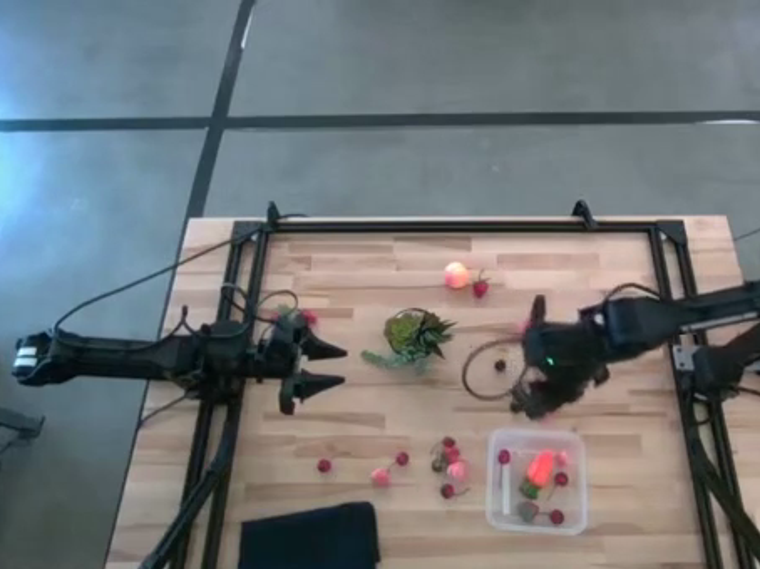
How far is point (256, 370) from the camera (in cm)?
87.2
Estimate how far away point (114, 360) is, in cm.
83.0
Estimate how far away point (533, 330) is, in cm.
73.4
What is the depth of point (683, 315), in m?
0.674
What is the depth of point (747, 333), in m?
0.812
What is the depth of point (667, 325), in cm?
67.4
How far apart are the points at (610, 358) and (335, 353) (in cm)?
47.7
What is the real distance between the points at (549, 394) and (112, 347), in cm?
68.7
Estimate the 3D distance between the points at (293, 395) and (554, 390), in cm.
40.3
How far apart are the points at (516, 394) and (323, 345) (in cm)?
35.5
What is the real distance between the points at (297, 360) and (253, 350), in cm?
7.3
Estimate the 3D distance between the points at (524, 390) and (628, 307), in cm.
19.3
